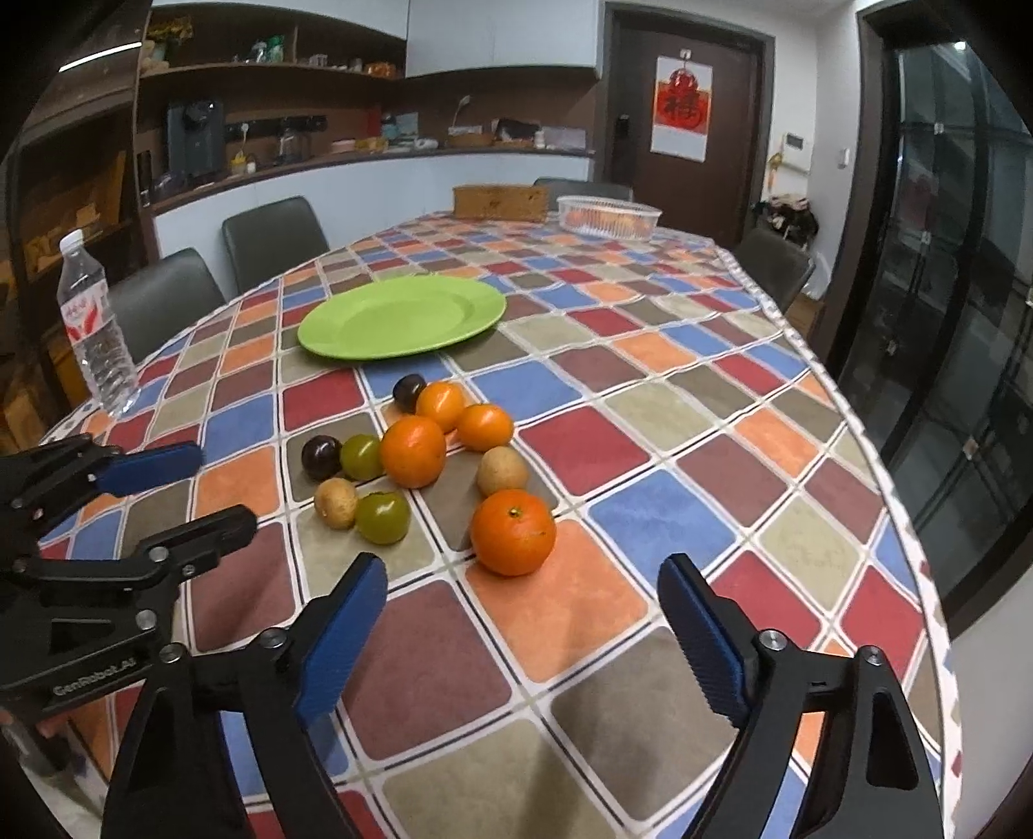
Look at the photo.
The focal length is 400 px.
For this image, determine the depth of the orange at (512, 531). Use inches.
approx. 6.7 inches

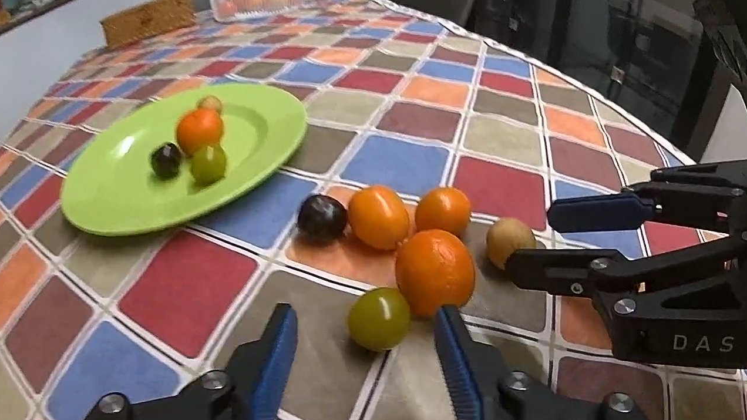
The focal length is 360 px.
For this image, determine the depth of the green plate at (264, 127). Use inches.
approx. 11.3 inches

